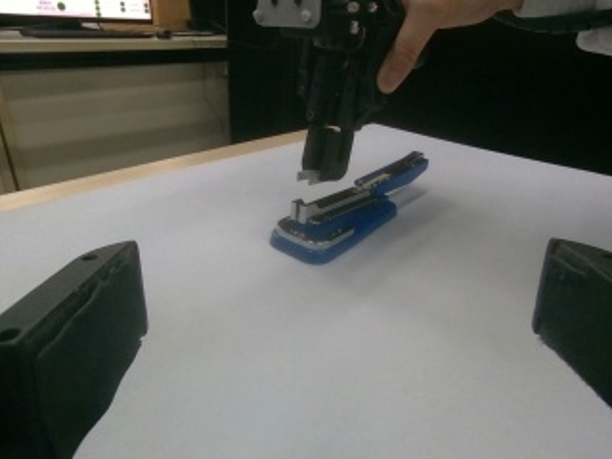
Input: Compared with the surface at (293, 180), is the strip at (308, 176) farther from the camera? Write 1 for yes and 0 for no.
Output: 0
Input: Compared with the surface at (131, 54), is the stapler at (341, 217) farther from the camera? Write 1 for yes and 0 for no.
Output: 0
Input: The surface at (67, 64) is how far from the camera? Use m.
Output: 1.226 m
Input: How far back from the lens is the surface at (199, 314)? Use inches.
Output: 10.2 in
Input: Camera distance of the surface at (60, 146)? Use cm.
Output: 140.5 cm
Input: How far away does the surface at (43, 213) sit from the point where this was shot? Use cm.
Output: 36.0 cm
